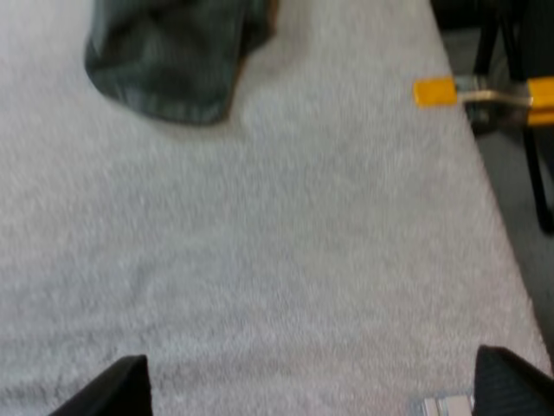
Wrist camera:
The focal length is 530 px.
Measured from the camera, the point at (499, 289) is thirty-seven centimetres away.
The distance from the camera to the point at (63, 227) is forty-five centimetres.
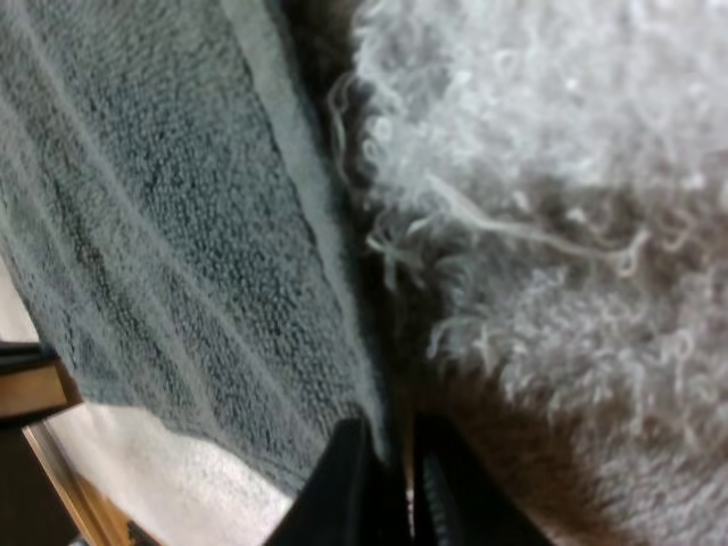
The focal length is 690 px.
Measured from the camera, the point at (150, 207) is fifteen centimetres away.
The distance from the camera to the point at (133, 166) is fifteen centimetres.
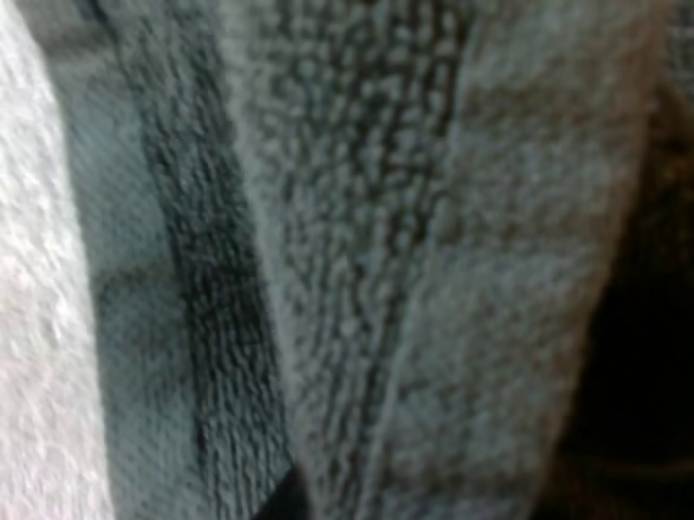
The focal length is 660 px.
Measured from the camera, the point at (187, 436) is sixteen centimetres away.
The distance from the camera to the point at (45, 138) is fourteen centimetres.
